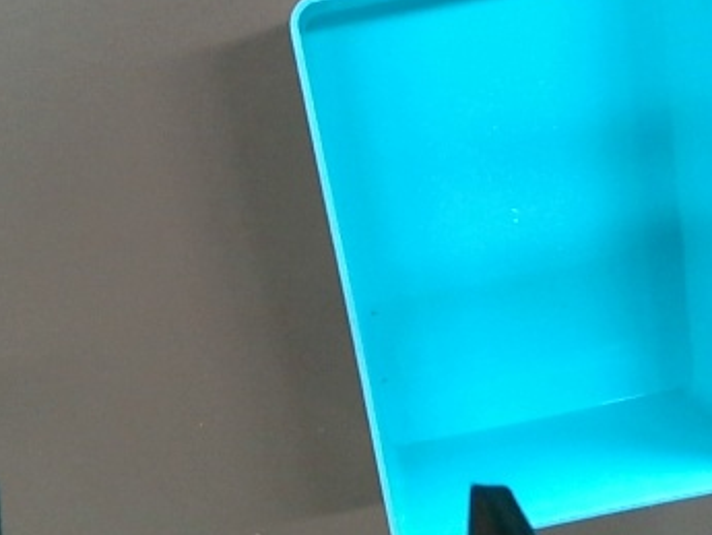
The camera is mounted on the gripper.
Q: How far back from the lens is pixel column 438, row 127? Reply in plain English.
A: The depth is 50.3 cm.
Q: Is pixel column 176, row 482 nearer than 32 cm to the camera or not? (yes/no)
A: No.
Q: Quick one: depth of pixel column 85, row 486? Reply in plain English.
A: About 55.3 cm from the camera.
Q: Now find how far pixel column 438, row 127 is from pixel column 85, row 486. Reply in plain English.
A: approx 34.3 cm
